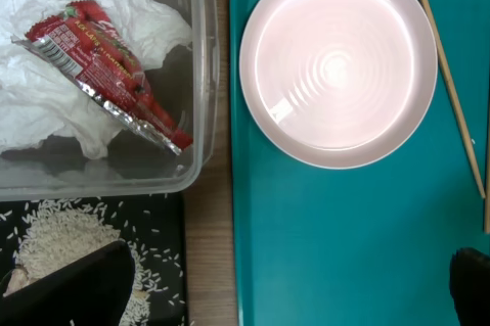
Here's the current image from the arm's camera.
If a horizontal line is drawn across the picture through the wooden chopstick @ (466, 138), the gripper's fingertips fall below it.
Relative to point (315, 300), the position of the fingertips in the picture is higher.
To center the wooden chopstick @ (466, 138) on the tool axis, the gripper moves 184 mm to the right and 78 mm down.
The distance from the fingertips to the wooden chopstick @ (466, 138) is 318 mm.
